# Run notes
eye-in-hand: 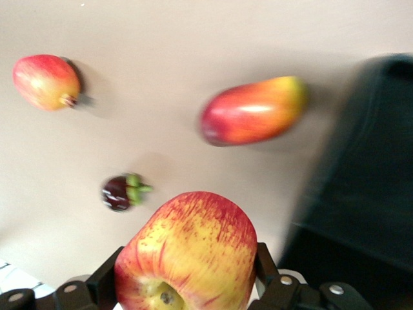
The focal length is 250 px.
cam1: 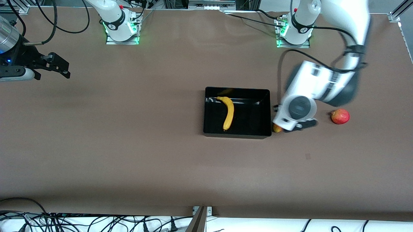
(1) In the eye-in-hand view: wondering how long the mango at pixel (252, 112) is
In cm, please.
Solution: 11.6
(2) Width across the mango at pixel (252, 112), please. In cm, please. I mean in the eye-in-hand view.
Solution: 6.0
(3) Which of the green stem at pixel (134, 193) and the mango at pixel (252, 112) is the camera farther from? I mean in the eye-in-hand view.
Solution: green stem
